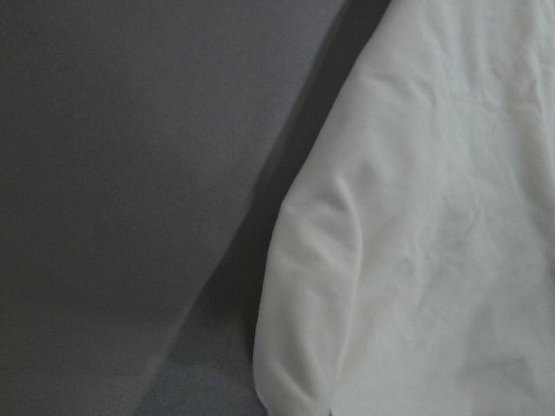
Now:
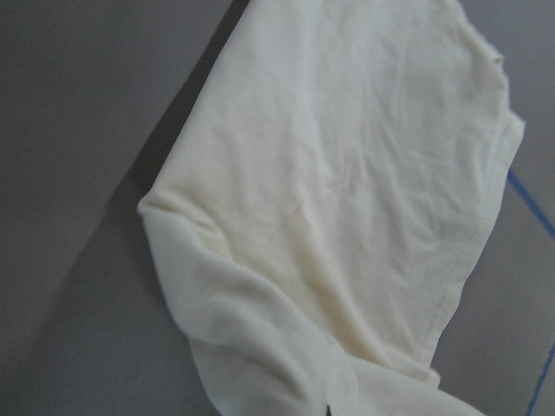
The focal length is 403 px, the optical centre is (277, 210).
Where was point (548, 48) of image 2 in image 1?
out of view
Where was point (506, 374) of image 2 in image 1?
out of view
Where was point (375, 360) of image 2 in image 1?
out of view
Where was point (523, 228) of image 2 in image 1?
out of view
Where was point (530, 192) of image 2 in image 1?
out of view
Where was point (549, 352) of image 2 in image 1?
out of view
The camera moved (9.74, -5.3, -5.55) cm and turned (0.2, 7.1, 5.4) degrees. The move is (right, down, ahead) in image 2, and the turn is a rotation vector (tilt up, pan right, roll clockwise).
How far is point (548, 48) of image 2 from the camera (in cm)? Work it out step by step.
Match in image 1: out of view, so can't triangulate
Depth by eye ≈ 48.0 cm
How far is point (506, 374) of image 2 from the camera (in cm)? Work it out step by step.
Match in image 1: out of view, so can't triangulate
Depth by eye ≈ 46.9 cm
